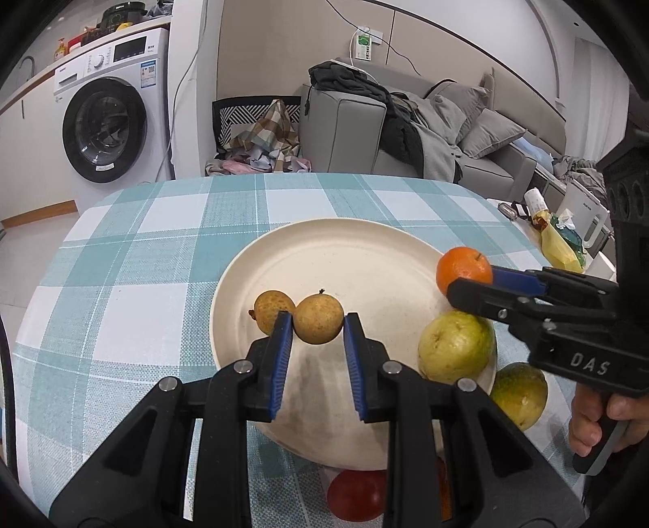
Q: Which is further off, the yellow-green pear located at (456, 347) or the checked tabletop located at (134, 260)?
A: It's the checked tabletop.
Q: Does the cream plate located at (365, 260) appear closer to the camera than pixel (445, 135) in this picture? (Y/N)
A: Y.
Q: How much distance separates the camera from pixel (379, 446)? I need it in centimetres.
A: Depth: 10 centimetres.
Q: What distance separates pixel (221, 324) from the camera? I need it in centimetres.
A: About 14 centimetres.
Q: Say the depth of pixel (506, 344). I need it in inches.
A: I'd say 6 inches.
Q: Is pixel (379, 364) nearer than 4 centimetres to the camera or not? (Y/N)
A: N.
